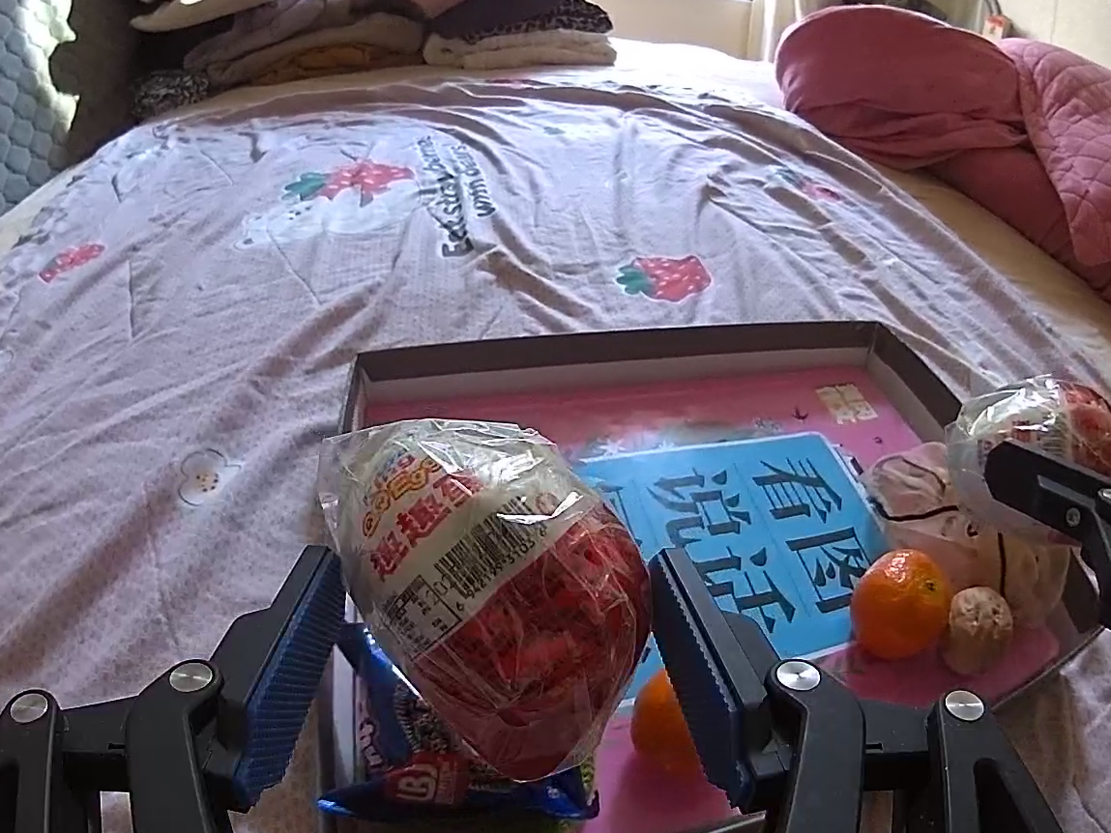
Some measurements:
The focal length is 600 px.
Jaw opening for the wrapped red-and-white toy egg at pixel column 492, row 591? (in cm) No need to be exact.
Around 5 cm
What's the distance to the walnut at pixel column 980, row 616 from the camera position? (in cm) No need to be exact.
Around 16 cm
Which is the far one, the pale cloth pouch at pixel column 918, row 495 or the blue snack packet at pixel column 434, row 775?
The pale cloth pouch
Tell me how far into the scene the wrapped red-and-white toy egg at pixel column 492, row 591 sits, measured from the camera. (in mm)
Around 96 mm
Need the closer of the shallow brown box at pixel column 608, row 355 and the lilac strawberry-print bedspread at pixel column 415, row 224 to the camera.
The shallow brown box
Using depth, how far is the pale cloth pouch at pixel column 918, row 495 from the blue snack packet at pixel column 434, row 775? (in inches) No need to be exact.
Around 9 in
